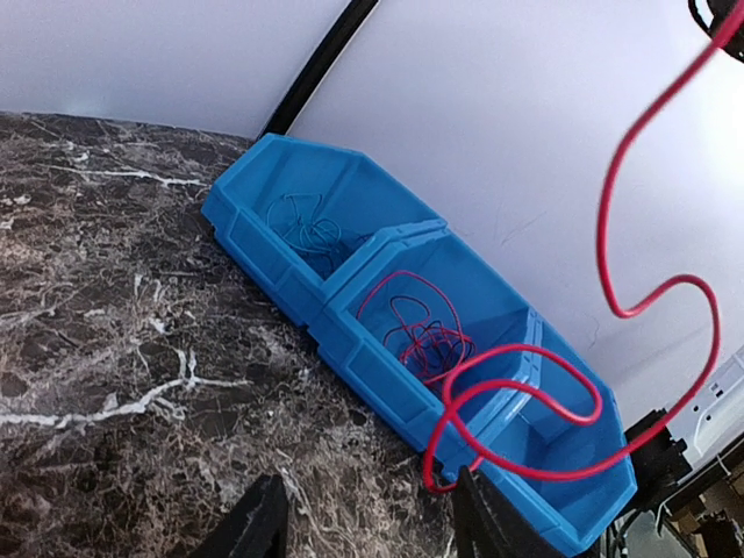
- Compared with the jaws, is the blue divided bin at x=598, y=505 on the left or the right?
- right
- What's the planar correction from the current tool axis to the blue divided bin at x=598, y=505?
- 8 in right, 8 in down
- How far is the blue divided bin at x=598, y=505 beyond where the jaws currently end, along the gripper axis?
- 4 in
